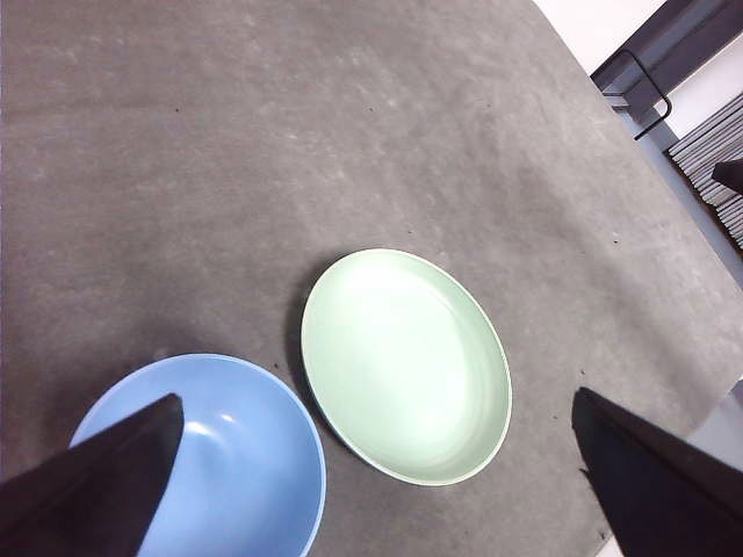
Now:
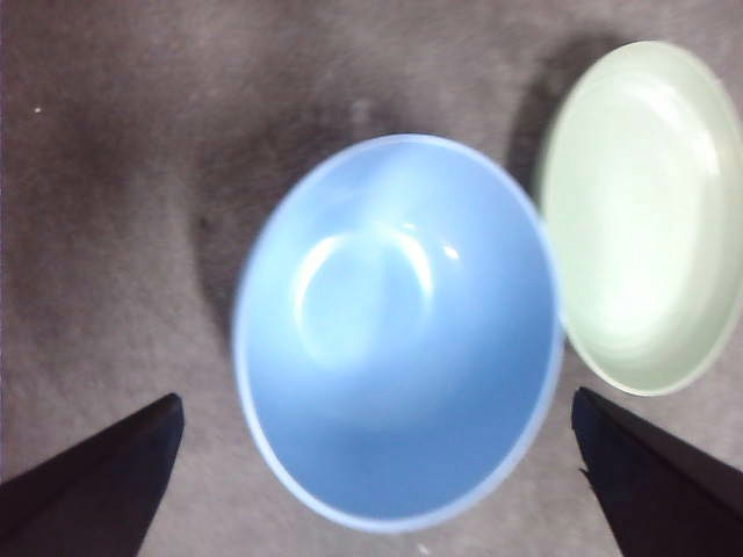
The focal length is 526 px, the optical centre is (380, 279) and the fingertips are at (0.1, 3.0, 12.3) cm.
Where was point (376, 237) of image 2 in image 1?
[184, 430]
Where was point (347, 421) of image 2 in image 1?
out of view
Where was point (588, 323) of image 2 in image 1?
[394, 446]
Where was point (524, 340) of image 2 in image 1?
[302, 479]
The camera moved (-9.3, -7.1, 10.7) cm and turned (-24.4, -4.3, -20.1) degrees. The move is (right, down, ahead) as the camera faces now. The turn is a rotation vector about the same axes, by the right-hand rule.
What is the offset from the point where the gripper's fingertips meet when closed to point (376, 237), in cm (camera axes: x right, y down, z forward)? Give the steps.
Same point in image 1: (184, 430)
Lens distortion: small
With the camera's turn undone = (184, 430) rotated by (24.4, 4.3, 20.1) degrees = (228, 137)
Parallax in x = 228 - 376 = -148 px
Pixels from centre = 228 - 380 = -152 px
Depth = (focal length * move right - pixels from centre * move ahead) / parallax = (526 * (-9.3) - (-152) * 10.7) / (-148) = (-4891.8 - (-1626.4)) / (-148) = -3265.4 / (-148) = 22.1 cm
Right of the camera = (x - centre x) * depth / focal length = (376 - 380) * 22.1 / 526 = -0.2 cm
Down from the camera = (y - centre y) * depth / focal length = (237 - 279) * 22.1 / 526 = -1.8 cm
From the fingertips = (right, down, depth) - fingertips = (-0.2, -1.8, 22.1) - (0.1, 3.0, 12.3) = (-0.3, -4.8, 9.8) cm
Between the fingers? no
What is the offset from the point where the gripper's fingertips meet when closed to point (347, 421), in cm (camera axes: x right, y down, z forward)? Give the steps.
Same point in image 1: out of view, so can't triangulate
Estimated depth ≈ 21.7 cm
Right of the camera = (x - centre x) * depth / focal length = (347 - 380) * 21.7 / 526 = -1.4 cm
Down from the camera = (y - centre y) * depth / focal length = (421 - 279) * 21.7 / 526 = 5.9 cm
From the fingertips = (right, down, depth) - fingertips = (-1.4, 5.9, 21.7) - (0.1, 3.0, 12.3) = (-1.5, 2.9, 9.4) cm
Between the fingers? no
